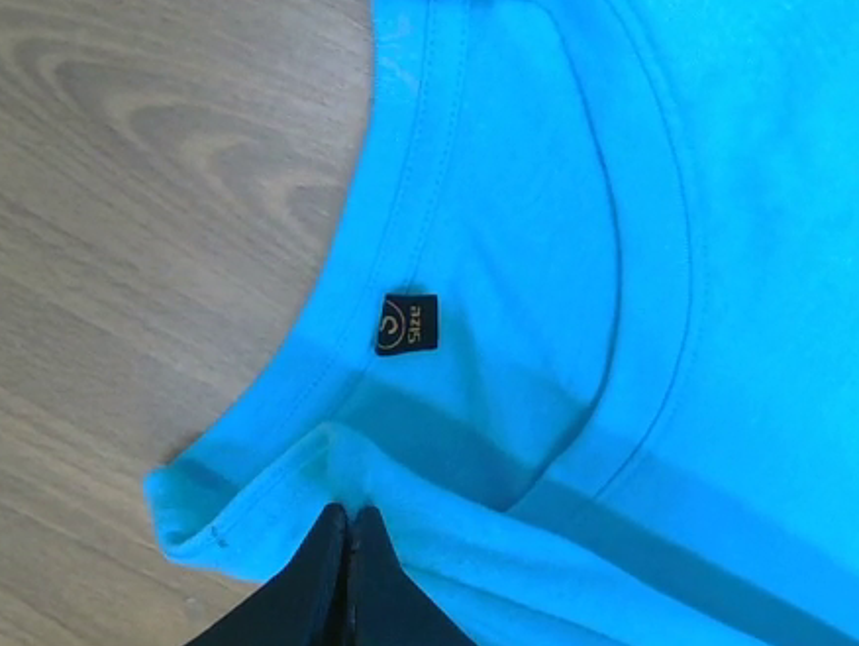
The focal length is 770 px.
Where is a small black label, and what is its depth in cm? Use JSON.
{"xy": [404, 321], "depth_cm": 20.2}
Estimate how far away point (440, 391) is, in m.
0.209
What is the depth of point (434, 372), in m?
0.207
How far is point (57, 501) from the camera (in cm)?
23.5
